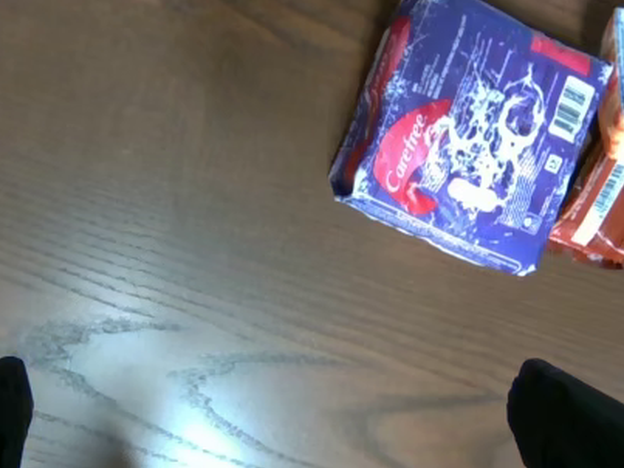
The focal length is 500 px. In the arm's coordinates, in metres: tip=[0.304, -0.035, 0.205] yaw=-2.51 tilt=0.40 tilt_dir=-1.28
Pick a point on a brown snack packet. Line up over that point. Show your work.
Brown snack packet: pixel (596, 225)
Where the gripper would land: (218, 236)
Error right in the image ~ 0.231 m
Error up in the image ~ 0.009 m
Image right, in the arm's axes = (cos(yaw), sin(yaw)) = (cos(-2.51), sin(-2.51)) = (-0.807, -0.590)
Image up, in the arm's axes = (-sin(yaw), cos(yaw)) = (0.590, -0.807)
Move = error right * image right + error up * image up = 0.231 * (-0.807, -0.590) + 0.009 * (0.590, -0.807) = (-0.181, -0.144) m
Goal = tip + move = (0.304, -0.035) + (-0.181, -0.144) = (0.123, -0.179) m
Length of the move = sqrt((-0.181)**2 + (-0.144)**2) = 0.231 m
Lined up before moving (within 0.02 m)? 0.231 >= 0.02, so no
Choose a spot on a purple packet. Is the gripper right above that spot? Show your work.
Purple packet: pixel (456, 160)
Where the gripper would land: (218, 236)
Error right in the image ~ 0.119 m
Error up in the image ~ 0.046 m
Image right, in the arm's axes = (cos(yaw), sin(yaw)) = (cos(-2.51), sin(-2.51)) = (-0.807, -0.590)
Image up, in the arm's axes = (-sin(yaw), cos(yaw)) = (0.590, -0.807)
Move = error right * image right + error up * image up = 0.119 * (-0.807, -0.590) + 0.046 * (0.590, -0.807) = (-0.069, -0.107) m
Goal = tip + move = (0.304, -0.035) + (-0.069, -0.107) = (0.235, -0.142) m
Length of the move = sqrt((-0.069)**2 + (-0.107)**2) = 0.127 m
Lined up (within 0.02 m)? 0.127 >= 0.02, so no
